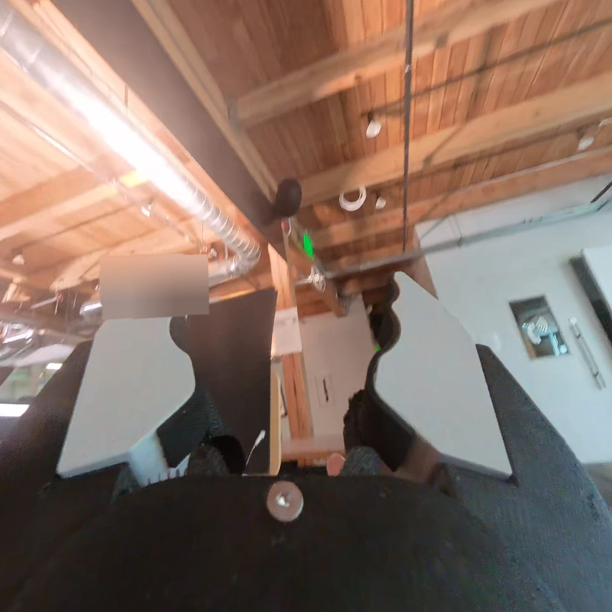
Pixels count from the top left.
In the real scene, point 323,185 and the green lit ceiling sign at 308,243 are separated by 2.6 ft, point to point.
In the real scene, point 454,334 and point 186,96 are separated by 7.5 ft, point to point.
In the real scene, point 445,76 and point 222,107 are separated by 6.3 ft, point to point.
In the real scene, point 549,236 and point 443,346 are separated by 18.3 ft, point to point.
